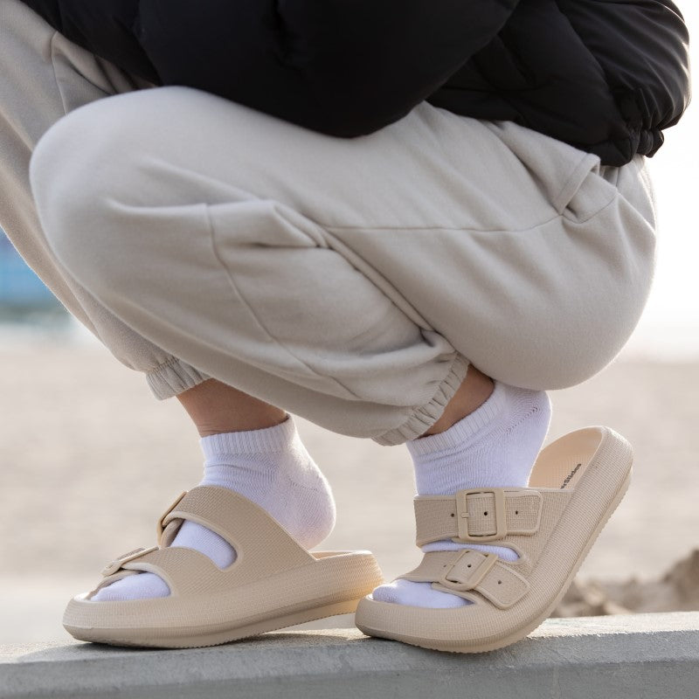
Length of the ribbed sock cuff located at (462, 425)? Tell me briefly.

I'd put the ribbed sock cuff located at (462, 425) at 0.1 m.

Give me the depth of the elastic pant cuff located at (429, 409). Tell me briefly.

The camera is 1.3 m from the elastic pant cuff located at (429, 409).

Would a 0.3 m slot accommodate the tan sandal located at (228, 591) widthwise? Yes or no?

Yes

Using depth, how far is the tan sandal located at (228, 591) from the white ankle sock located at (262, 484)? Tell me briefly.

That's roughly 0.1 m.

